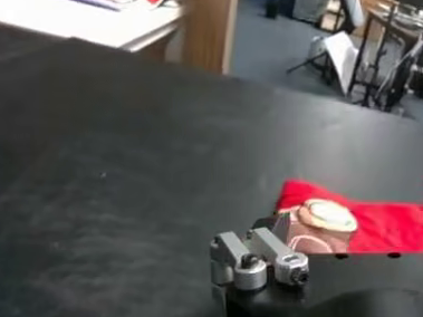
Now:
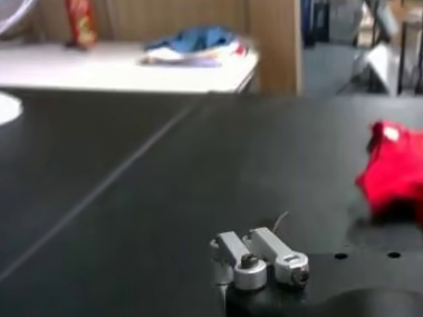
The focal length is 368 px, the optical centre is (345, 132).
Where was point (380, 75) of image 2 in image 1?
[335, 64]
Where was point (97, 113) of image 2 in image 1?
out of view
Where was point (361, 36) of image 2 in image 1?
[325, 18]
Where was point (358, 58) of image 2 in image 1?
[317, 41]
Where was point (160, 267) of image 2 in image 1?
out of view
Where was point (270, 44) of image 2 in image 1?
out of view
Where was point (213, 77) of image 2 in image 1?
[100, 22]
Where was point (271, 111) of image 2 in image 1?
[146, 87]
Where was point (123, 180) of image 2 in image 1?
out of view
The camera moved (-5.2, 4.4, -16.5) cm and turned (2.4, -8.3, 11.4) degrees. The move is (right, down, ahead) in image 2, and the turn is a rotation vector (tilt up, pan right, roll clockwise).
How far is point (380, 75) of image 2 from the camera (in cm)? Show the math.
Match in image 1: (335, 64)
Lens distortion: small
With the camera's turn undone = (335, 64) rotated by (-2.4, 8.3, -11.4) degrees = (376, 78)
Parallax in x = 376 − 380 = -4 px, too small to triangulate
Estimated depth ≈ 334.3 cm
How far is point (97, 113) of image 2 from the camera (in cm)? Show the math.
Match in image 1: out of view, so can't triangulate
Estimated depth ≈ 59.8 cm
